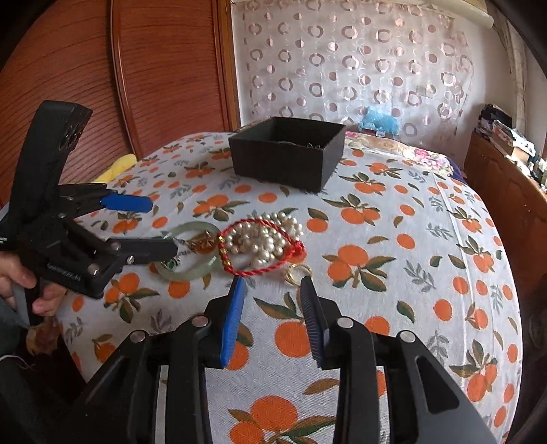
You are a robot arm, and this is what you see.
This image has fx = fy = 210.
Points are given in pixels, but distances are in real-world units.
How long would a straight line from the point at column 157, row 236 to the point at column 96, row 214 be?
Just about 170 mm.
How long would a straight line from the point at column 99, row 146 to the point at column 137, row 277 be?
Just about 854 mm.
How long would a straight line from the point at column 203, row 304 to the point at column 103, row 161 be?
Just about 920 mm.
Of the point at column 96, row 214 and the point at column 137, row 277, which has the smaller depth?
The point at column 137, row 277 is closest.
Check whether the point at column 157, row 236 lies at a greater depth than the point at column 99, row 146. Answer yes or no.
No.
Check whether the distance from the camera to the point at column 310, row 374 exceeds 60 mm. Answer yes or no.
Yes.
Quick one: depth of the point at column 203, row 304?
About 148 mm.
